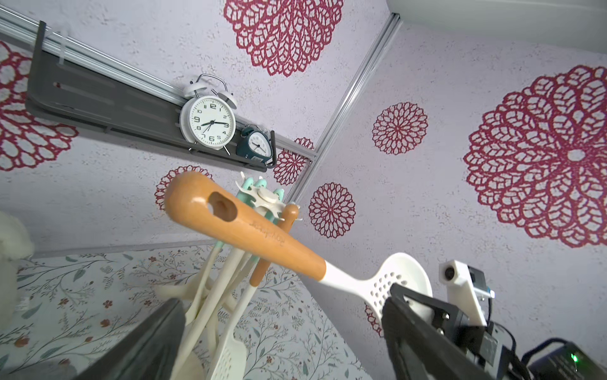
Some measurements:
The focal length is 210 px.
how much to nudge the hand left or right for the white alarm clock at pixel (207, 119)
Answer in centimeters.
My estimate is 16.8 centimeters left.
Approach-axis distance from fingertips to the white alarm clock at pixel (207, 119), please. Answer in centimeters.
Estimated 39.2 centimeters.
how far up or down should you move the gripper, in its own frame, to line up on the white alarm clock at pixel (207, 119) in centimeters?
Around 0.8 centimeters up, I think.
